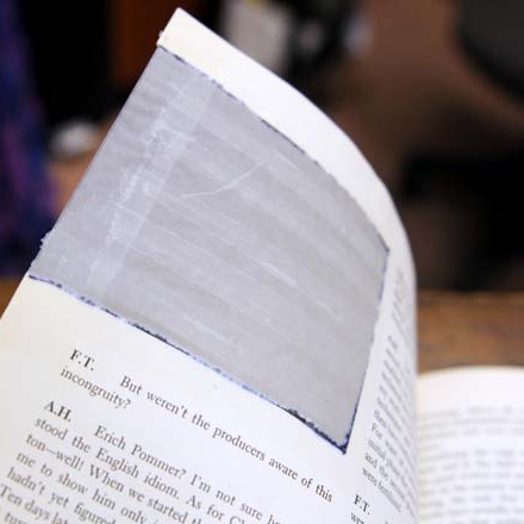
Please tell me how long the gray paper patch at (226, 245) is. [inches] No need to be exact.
4 in

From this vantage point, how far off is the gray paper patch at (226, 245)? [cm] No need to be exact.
35 cm

